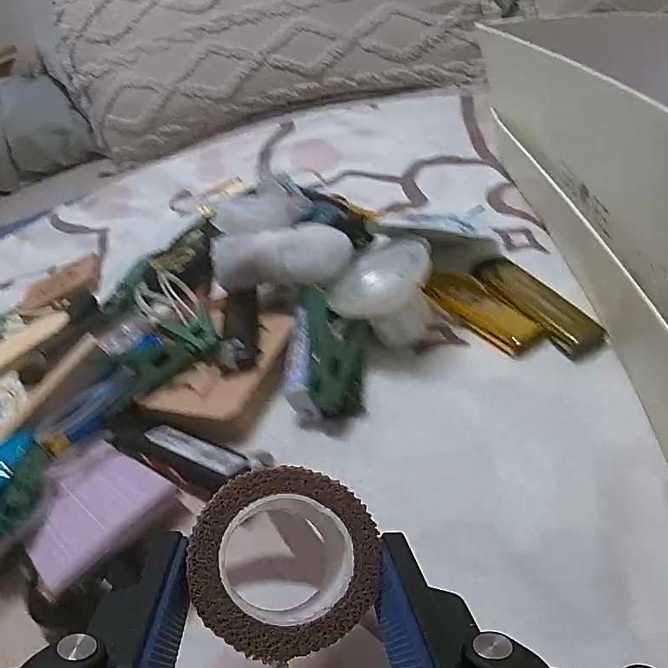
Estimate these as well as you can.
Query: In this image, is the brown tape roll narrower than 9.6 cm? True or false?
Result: True
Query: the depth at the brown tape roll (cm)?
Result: 10.2 cm
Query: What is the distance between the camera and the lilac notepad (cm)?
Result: 20.9 cm
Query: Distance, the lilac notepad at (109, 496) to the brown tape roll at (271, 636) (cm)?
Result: 12.9 cm
